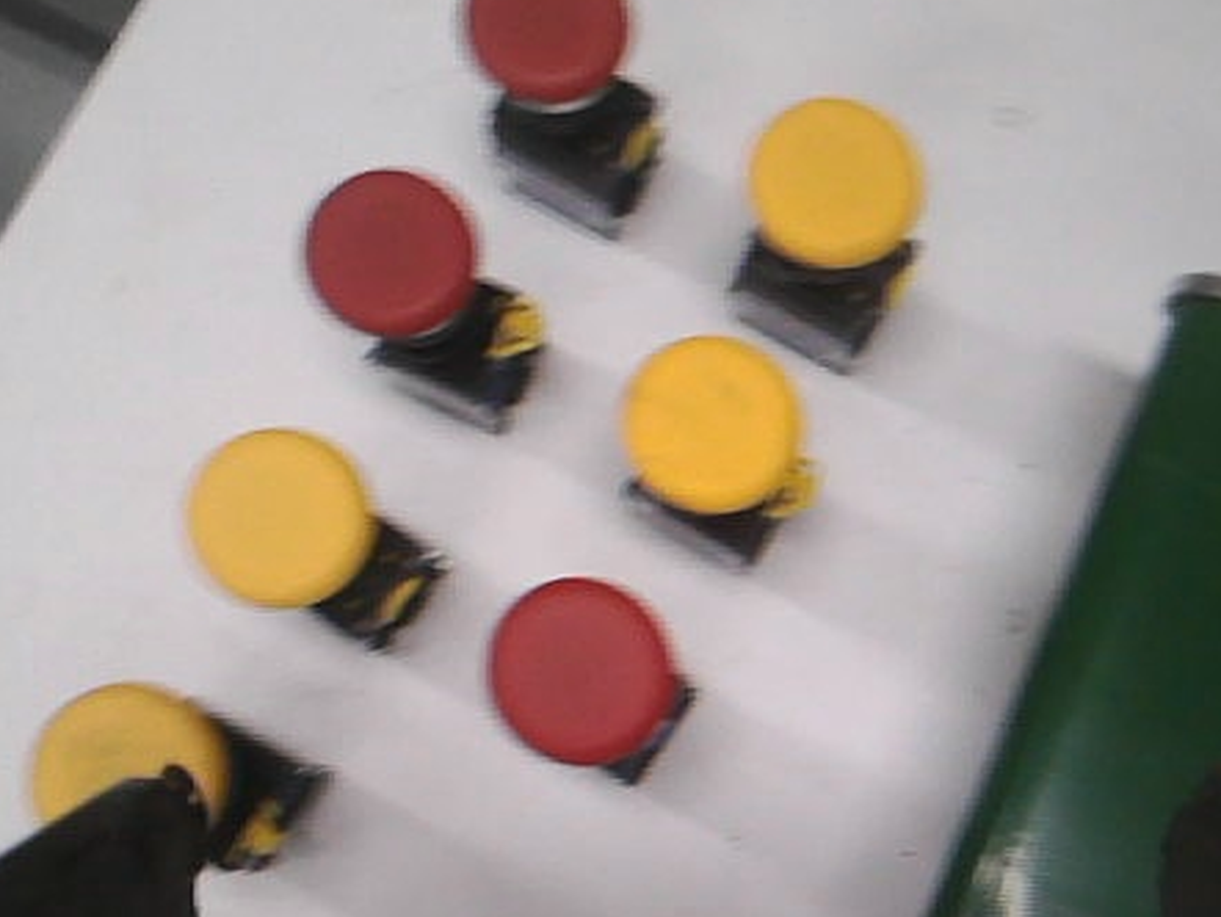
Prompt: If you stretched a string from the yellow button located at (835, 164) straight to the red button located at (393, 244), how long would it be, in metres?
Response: 0.095 m

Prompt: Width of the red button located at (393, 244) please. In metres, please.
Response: 0.035 m

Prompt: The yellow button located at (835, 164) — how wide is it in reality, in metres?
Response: 0.036 m

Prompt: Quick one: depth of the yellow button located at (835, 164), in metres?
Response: 0.290 m

